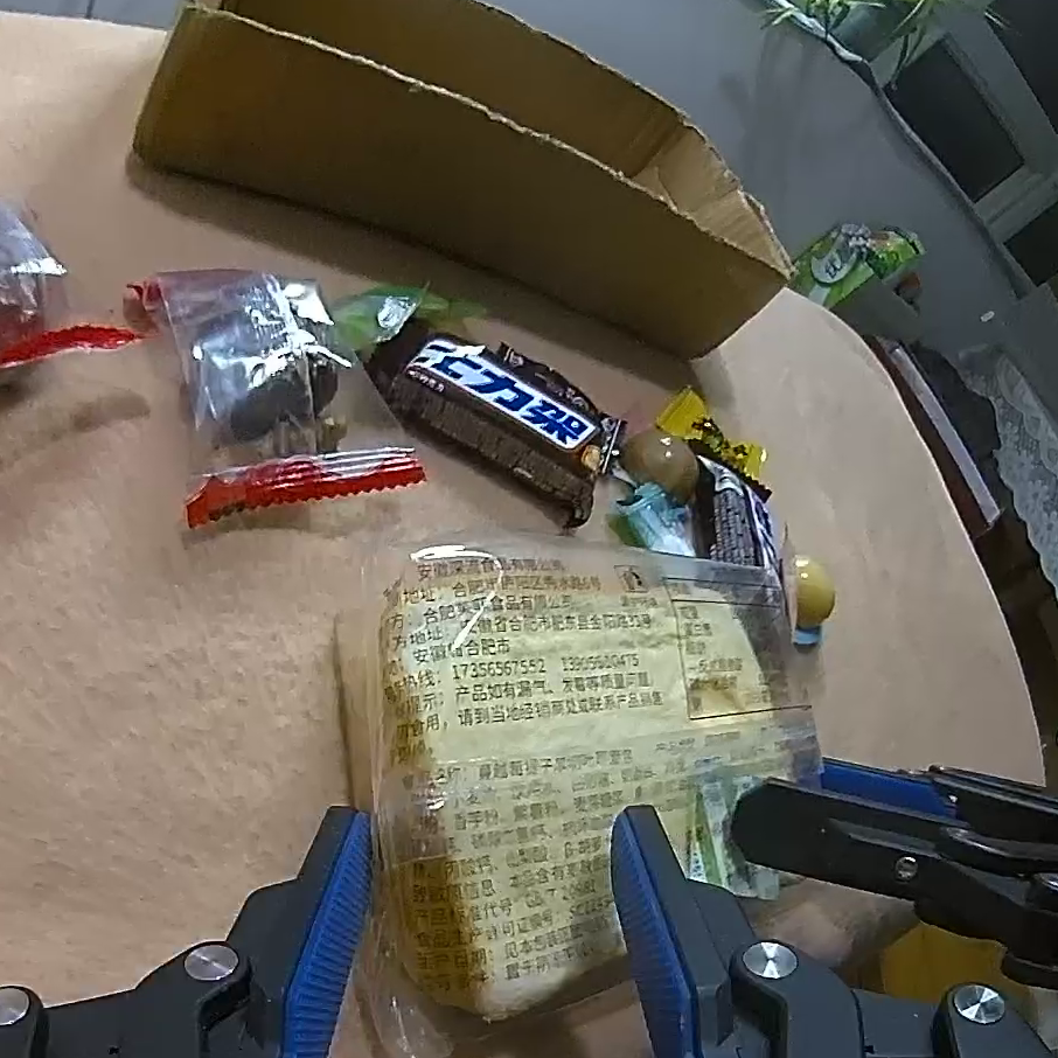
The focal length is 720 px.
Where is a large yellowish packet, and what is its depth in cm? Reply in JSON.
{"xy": [531, 688], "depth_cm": 12.3}
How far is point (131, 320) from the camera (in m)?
0.16
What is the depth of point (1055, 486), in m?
0.97
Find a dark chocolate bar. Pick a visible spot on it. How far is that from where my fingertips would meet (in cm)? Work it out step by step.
Where the fingertips would meet: pixel (493, 824), depth: about 13.1 cm
Dark chocolate bar: pixel (499, 403), depth: about 18.7 cm
Ahead = object depth - fingertip depth = 18.7 - 13.1 = 5.6 cm
Right of the fingertips: about 0.1 cm
Down from the fingertips: about -9.8 cm
Straight-line distance = sqrt(ahead^2 + right^2 + down^2) = sqrt(5.6^2 + 0.1^2 + (-9.8)^2) = 11.3 cm
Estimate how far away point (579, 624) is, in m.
0.13
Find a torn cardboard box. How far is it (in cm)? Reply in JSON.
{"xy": [324, 76], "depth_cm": 15.5}
